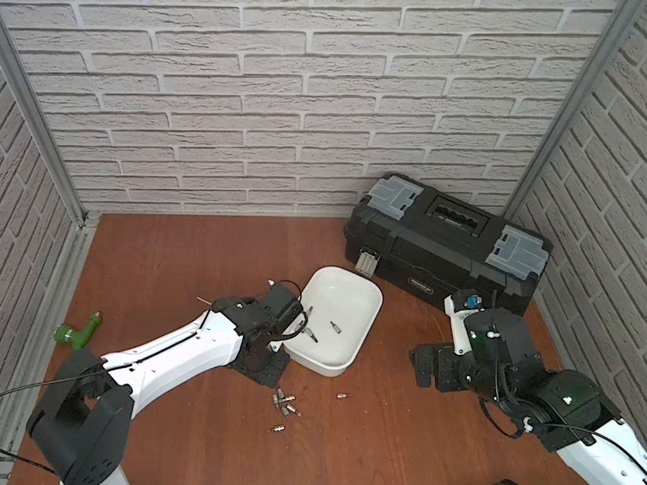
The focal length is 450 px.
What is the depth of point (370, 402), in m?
0.904
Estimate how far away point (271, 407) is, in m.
0.896
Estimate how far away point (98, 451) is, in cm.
44.1
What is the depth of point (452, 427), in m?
0.870
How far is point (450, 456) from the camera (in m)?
0.843
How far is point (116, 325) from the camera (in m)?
1.010
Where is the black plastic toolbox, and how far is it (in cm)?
(500, 265), 90.1 cm
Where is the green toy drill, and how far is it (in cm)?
(81, 340), 97.2 cm
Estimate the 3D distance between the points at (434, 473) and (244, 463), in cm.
35.0
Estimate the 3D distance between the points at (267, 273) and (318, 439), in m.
0.408
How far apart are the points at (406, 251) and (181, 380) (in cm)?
59.9
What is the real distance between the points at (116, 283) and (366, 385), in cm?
62.7
